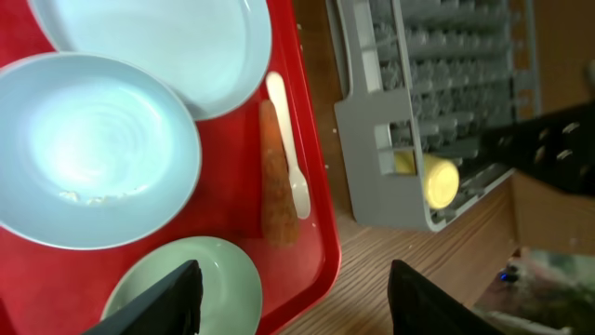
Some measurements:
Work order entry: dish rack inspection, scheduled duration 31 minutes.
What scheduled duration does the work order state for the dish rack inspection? The scheduled duration is 31 minutes.
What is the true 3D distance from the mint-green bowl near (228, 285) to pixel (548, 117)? 305 mm
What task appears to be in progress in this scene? Possibly sorting or racking dishes
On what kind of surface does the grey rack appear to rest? A wooden surface
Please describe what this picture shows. The picture shows a red tray holding pale dishes, a white spoon and a brown bar-shaped object, beside a grey rack containing a yellow item on a wooden surface, with dark gripper parts at the edges of the view.
